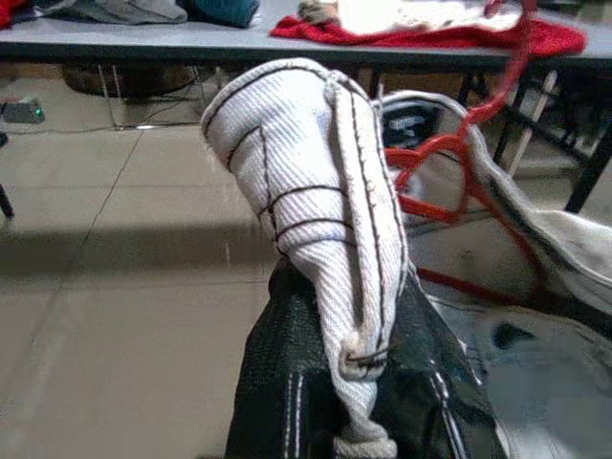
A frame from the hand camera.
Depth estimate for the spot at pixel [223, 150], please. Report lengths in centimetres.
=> 8.1
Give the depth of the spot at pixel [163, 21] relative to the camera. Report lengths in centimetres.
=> 63.1
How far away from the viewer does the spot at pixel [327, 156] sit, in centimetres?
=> 6.9
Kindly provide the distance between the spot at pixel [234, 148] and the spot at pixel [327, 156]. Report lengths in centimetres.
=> 2.0
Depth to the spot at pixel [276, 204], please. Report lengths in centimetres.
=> 6.8
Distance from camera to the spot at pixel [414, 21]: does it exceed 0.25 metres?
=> Yes.
